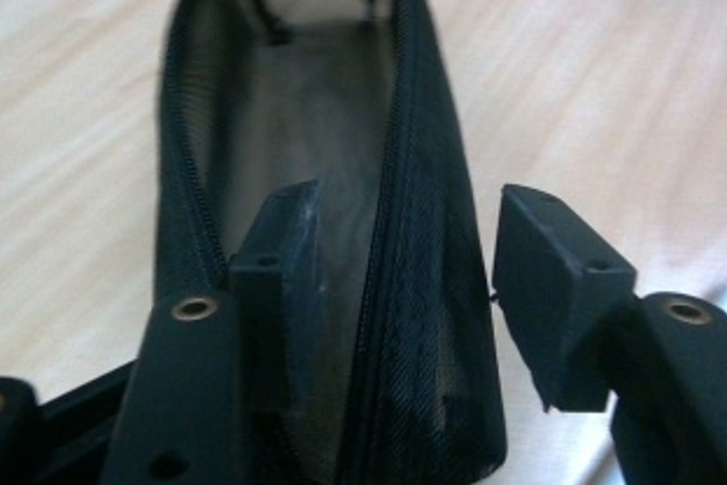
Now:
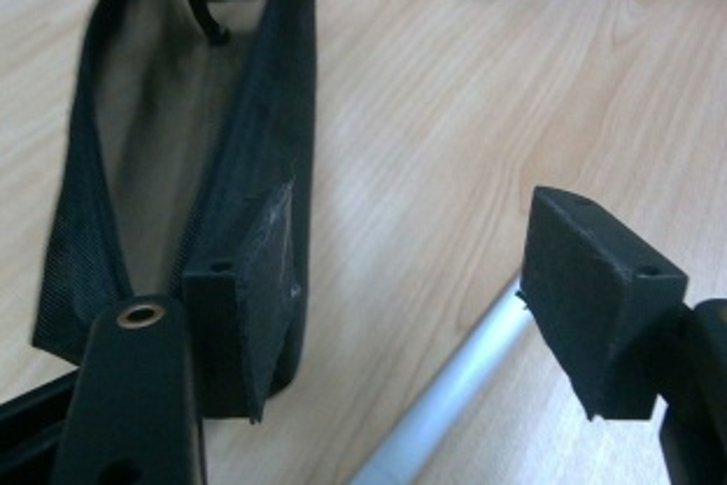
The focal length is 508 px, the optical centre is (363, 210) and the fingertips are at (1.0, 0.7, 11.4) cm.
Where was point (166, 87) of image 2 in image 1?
[232, 97]
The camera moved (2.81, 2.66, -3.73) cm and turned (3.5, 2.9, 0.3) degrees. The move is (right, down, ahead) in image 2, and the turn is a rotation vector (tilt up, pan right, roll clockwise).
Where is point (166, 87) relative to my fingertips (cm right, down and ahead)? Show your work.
In image 1: (232, 97)
Lens distortion: small
Corrected for the turn = (232, 97) rotated by (-3.5, -2.9, -0.3) degrees = (205, 129)
Disparity in y = 129 - 87 = 42 px
Pixels from centre = 129 - 210 = -81 px
Depth = (focal length * move down - pixels from centre * move ahead) / disparity = (508 * 2.66 - (-81) * (-3.73)) / 42 = (1351.28 - 302.13) / 42 = 1049.15 / 42 = 25.0 cm
Right of the camera = (x - centre x) * depth / focal length = (166 - 363) * 25.0 / 508 = -9.7 cm
Down from the camera = (y - centre y) * depth / focal length = (87 - 210) * 25.0 / 508 = -6.1 cm
From the fingertips = (right, down, depth) - fingertips = (-9.7, -6.1, 25.0) - (1.0, 0.7, 11.4) = (-10.7, -6.8, 13.6) cm
Is that point where the fingertips would close? no
